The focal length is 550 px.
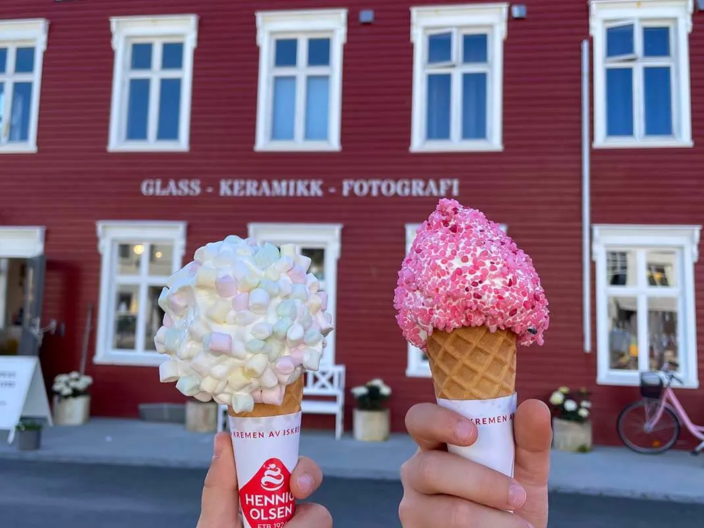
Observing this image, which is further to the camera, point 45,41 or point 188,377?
point 45,41

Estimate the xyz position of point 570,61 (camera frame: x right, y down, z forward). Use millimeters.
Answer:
(3764, -3497, 9544)

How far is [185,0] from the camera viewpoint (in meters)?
10.5

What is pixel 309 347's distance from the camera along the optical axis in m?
1.98

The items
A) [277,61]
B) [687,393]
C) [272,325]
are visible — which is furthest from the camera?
[277,61]

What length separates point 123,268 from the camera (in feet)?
34.2

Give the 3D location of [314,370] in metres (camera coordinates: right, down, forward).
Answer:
(-0.14, 0.39, 2.00)

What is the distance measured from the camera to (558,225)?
9352mm

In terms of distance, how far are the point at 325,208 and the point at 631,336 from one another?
5.62 metres

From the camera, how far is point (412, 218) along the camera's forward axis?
9637mm

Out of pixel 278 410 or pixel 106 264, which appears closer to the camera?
pixel 278 410

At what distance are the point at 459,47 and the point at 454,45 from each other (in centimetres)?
10

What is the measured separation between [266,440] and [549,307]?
812 cm

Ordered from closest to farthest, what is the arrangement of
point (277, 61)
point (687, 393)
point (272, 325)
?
point (272, 325) → point (687, 393) → point (277, 61)

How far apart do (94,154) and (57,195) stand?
3.41ft

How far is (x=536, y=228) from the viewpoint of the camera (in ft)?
30.8

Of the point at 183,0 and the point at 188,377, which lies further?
the point at 183,0

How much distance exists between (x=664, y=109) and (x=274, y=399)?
32.9 ft

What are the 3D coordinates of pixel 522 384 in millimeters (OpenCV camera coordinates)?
(2830, 2003, 9191)

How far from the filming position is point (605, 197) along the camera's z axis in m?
9.29

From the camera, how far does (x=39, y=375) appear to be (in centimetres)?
896

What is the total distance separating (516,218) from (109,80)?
8.09 meters

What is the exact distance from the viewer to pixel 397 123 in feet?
32.3
